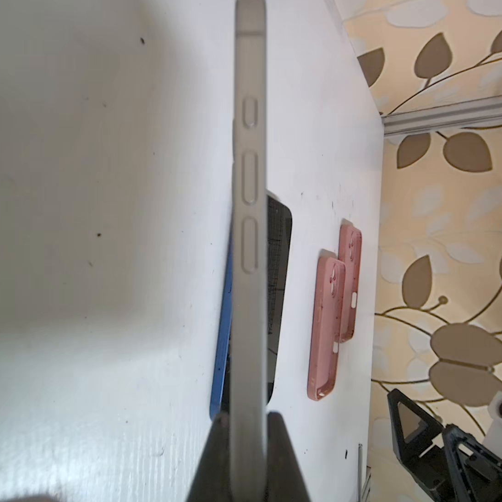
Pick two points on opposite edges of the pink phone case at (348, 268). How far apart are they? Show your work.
True span ~ 15.6 cm
Edge pixels: (344, 341), (351, 225)
Span in pixels = sqrt((351 - 344)**2 + (341 - 225)**2) = 116 px
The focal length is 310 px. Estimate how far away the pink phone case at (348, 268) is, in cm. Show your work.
Depth = focal length * true span / span in pixels = 310 * 15.6 / 116 = 41.7 cm
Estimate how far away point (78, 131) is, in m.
0.12
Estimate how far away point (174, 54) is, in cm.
15.4
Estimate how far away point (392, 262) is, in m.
0.70
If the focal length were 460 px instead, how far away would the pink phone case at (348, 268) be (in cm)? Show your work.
Depth = focal length * true span / span in pixels = 460 * 15.6 / 116 = 61.9 cm
